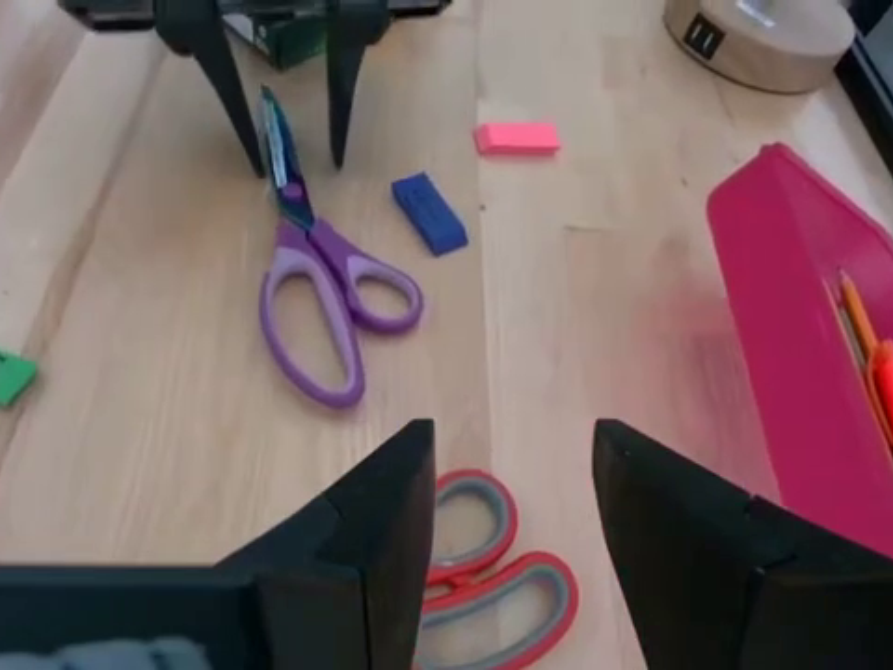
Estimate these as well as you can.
(1) Scanning the photo bottom row first and moving up, which gets encountered later, the pink eraser or the purple-handled scissors at (317, 254)?
Solution: The pink eraser
(2) If this photo were mirrored left-to-right, would the purple-handled scissors at (317, 254) then appear to the right of the pink eraser?
Solution: Yes
(3) If a cord tied at the lens exactly reached the red scissors at (454, 570), would it be too short for the pink eraser?
Solution: Yes
(4) Which wording, closer to or farther from, turns 'the red scissors at (454, 570) is ___ the lens than the pink eraser' into a correct statement?
Solution: Closer to
(5) A sideways reach starts at the red scissors at (454, 570) and ends at the purple-handled scissors at (317, 254). Which image direction is that, left or right?
Solution: Left
(6) Once the picture is rotated 180 degrees, which would have the smaller top-origin y pixel value, the pink eraser or the purple-handled scissors at (317, 254)?
Solution: The purple-handled scissors
